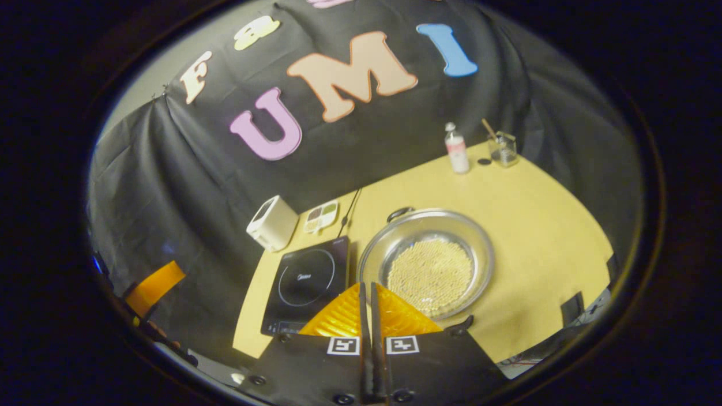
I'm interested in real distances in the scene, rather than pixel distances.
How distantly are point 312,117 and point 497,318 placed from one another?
82.3 cm

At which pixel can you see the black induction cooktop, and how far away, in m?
(306,281), 0.427 m

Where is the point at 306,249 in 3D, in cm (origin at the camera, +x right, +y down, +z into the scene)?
(-17.1, 16.3, 54.4)

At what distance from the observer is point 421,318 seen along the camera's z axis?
85 mm

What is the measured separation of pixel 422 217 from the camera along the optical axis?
16.88 inches

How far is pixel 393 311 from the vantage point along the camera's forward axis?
9.5 cm

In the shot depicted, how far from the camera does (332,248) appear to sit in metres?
0.49

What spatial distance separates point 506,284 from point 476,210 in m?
0.24

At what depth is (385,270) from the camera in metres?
0.41

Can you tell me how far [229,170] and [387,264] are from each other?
31.62 inches

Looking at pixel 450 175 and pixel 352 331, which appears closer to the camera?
pixel 352 331

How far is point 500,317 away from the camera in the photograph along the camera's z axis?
19.2 centimetres

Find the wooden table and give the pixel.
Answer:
(536, 228)

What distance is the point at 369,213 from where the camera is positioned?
64.2cm

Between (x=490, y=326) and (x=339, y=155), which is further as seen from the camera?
(x=339, y=155)

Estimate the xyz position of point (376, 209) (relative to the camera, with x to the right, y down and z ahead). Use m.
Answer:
(0.054, 0.026, 0.645)

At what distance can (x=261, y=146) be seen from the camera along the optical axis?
63.9 centimetres

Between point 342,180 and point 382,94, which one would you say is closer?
point 382,94

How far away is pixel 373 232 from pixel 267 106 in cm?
64.4
